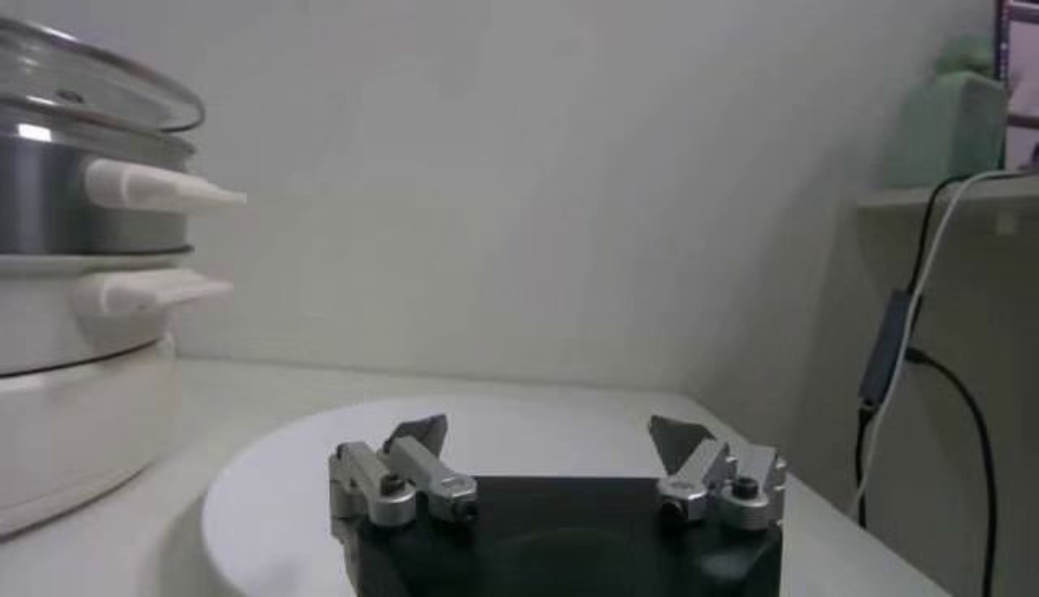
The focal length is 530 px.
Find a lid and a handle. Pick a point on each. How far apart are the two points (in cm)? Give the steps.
Lid: pixel (59, 72), depth ≈ 26.4 cm
Handle: pixel (124, 185), depth ≈ 27.0 cm
Difference in the image plane ≈ 6.2 cm
Depth difference = 27.0 − 26.4 = 0.6 cm
Straight-line distance = √(difference in the image plane² + depth difference²) = √(6.2² + 0.6²) = 6.2 cm
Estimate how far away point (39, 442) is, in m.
0.265
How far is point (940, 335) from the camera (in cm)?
75.7
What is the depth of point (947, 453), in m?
0.805
